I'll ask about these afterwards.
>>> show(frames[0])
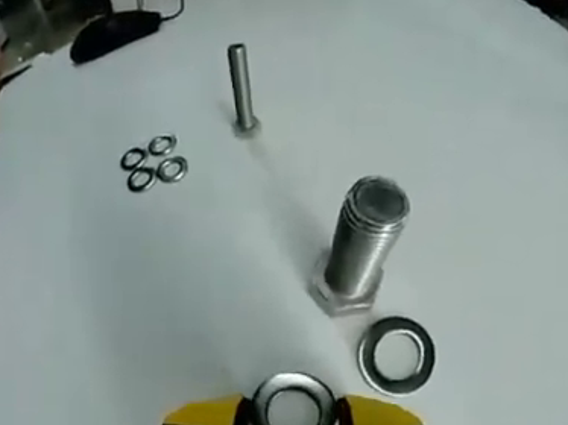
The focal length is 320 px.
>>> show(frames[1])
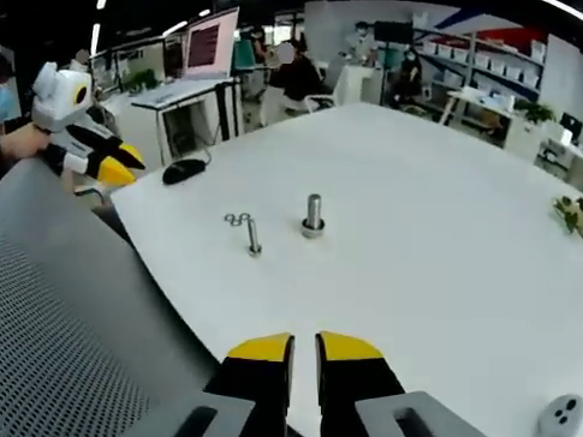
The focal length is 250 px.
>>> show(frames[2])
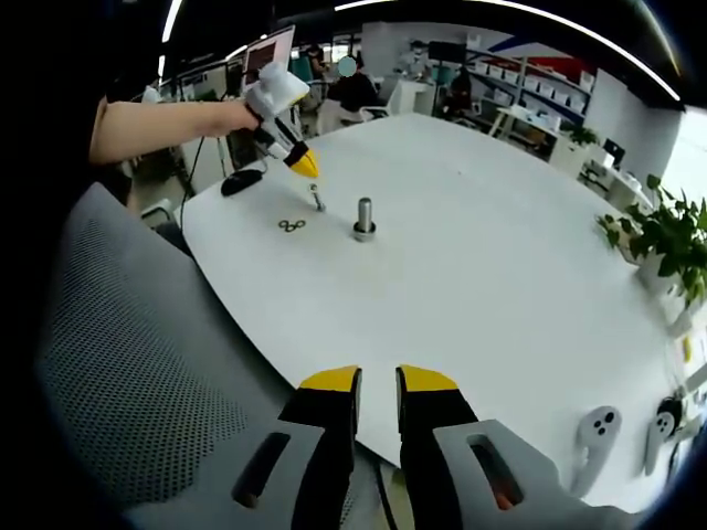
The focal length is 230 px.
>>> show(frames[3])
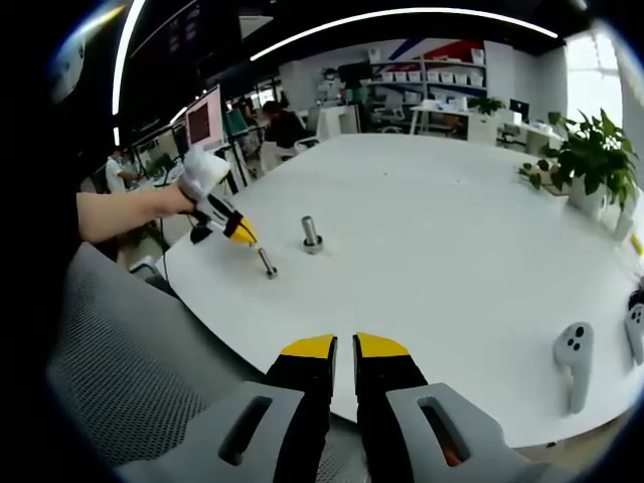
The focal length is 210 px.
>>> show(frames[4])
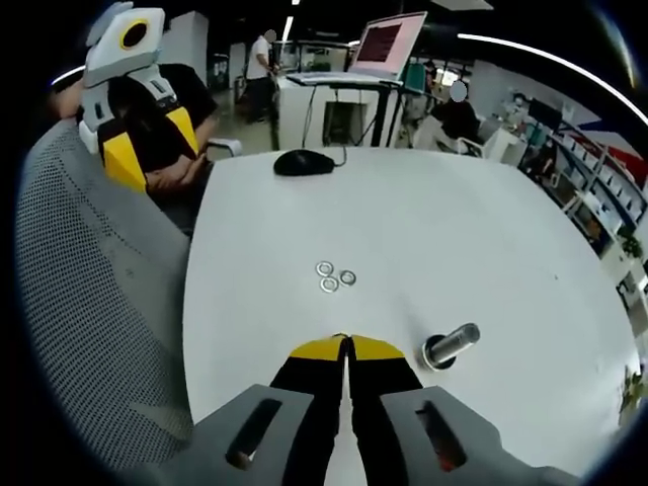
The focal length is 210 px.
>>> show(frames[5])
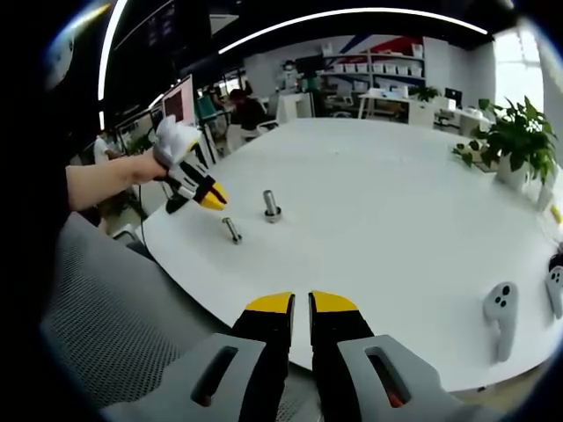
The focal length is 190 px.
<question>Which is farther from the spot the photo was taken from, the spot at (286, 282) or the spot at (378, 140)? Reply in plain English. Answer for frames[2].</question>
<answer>I think the spot at (378, 140).</answer>
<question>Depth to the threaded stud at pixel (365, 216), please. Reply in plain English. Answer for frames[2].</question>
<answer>That's 33.8 centimeters.</answer>
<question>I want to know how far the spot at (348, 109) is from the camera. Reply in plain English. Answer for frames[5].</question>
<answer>Approximately 434.7 centimeters.</answer>
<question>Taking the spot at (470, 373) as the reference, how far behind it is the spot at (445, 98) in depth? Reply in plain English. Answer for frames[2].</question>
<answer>The spot at (445, 98) sits 319.8 centimeters further back.</answer>
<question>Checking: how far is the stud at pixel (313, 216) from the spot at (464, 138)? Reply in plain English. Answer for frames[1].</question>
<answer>Best guess: 89.0 centimeters.</answer>
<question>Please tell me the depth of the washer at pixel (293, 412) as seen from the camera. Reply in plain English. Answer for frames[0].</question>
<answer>It's about 11.1 centimeters away.</answer>
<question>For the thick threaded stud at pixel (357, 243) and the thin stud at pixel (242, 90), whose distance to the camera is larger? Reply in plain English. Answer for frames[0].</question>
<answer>The thin stud.</answer>
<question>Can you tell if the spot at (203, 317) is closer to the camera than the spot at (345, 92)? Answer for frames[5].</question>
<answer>Yep.</answer>
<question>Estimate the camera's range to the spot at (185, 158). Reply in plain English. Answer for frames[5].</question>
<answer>That's 29.5 centimeters.</answer>
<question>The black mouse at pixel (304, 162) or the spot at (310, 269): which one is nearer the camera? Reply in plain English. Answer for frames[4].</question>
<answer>The spot at (310, 269) is closest.</answer>
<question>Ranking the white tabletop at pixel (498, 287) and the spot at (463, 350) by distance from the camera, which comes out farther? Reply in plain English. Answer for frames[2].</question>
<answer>The white tabletop at pixel (498, 287) is farther.</answer>
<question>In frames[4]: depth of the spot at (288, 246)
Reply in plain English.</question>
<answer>Approximately 25.1 centimeters.</answer>
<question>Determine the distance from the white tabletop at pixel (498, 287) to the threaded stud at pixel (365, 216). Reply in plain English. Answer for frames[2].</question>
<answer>Roughly 22.7 centimeters.</answer>
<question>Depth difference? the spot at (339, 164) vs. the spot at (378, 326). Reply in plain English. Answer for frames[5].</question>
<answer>35.9 centimeters, approximately.</answer>
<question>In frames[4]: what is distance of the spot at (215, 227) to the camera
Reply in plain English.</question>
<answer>Looks like 25.9 centimeters.</answer>
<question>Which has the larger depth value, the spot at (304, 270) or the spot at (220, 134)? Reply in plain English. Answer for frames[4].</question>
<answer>The spot at (220, 134) is further.</answer>
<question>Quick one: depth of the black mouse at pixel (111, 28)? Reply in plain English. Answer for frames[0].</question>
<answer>27.5 centimeters from the camera.</answer>
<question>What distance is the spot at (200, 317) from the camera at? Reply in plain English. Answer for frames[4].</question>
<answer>The depth is 17.1 centimeters.</answer>
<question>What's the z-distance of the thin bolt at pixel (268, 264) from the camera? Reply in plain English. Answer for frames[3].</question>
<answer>34.2 centimeters, roughly.</answer>
